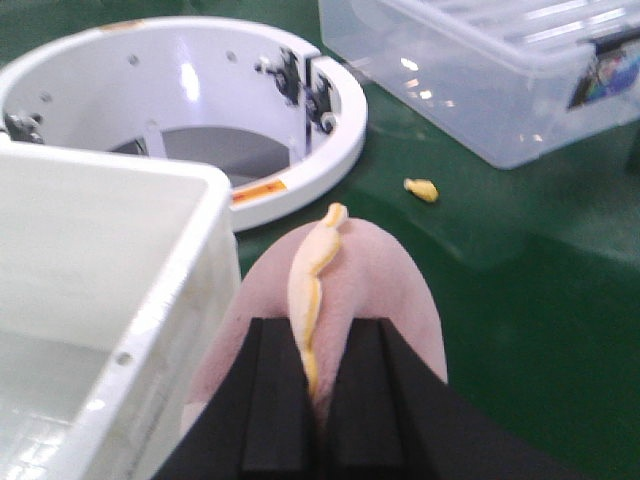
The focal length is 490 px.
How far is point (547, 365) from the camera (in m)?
0.474
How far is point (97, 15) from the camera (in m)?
1.149
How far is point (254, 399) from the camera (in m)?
0.090
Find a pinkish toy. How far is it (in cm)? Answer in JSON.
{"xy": [375, 275], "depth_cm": 12.8}
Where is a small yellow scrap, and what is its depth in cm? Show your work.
Position in the image: (420, 189)
Endpoints: (404, 179), (438, 196)
Apparent span = √((438 − 404)² + (196 − 179)²) = 38 px
Real span ≈ 5.3 cm
Distance = focal length × real span ÷ apparent span = 490 × 5.3 ÷ 38 = 68.3 cm
